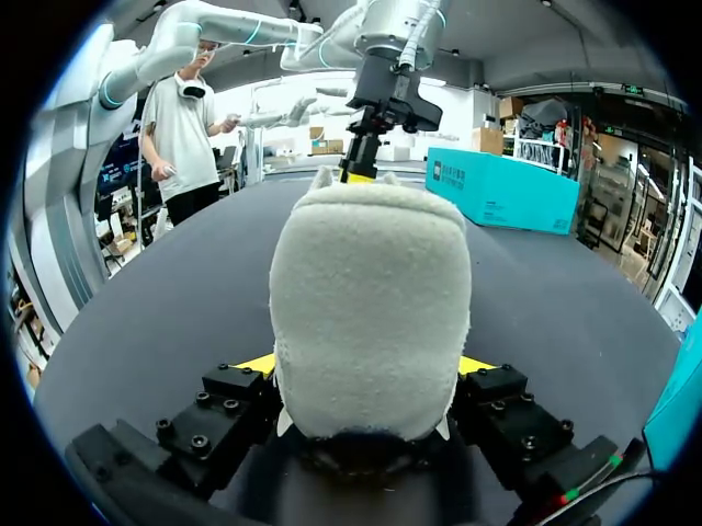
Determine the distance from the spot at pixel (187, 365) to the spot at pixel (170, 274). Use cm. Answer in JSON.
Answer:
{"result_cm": 17.7}
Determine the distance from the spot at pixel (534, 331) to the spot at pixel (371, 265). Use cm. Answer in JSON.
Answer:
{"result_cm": 19.1}
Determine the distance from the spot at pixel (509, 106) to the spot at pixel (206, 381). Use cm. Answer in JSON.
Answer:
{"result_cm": 517.7}
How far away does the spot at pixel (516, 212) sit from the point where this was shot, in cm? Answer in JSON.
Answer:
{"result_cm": 38.4}
